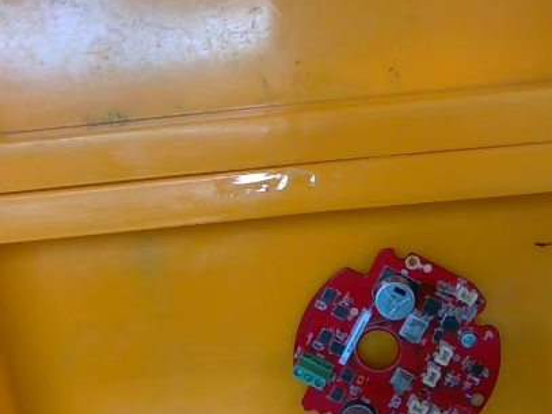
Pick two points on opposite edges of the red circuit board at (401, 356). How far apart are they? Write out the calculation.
Physical span ≈ 9.2 cm
Endpoints: (308, 306), (486, 401)
Span in pixels = √((486 − 308)² + (401 − 306)²) = 202 px
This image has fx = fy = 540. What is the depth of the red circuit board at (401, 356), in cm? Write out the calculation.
Depth = focal length × physical span ÷ span in pixels = 540 × 9.2 ÷ 202 = 24.6 cm
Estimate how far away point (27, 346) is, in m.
0.250
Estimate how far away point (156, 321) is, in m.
0.246
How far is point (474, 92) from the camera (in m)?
0.216
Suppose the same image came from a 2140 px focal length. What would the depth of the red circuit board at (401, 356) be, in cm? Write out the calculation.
Depth = focal length × physical span ÷ span in pixels = 2140 × 9.2 ÷ 202 = 97.5 cm
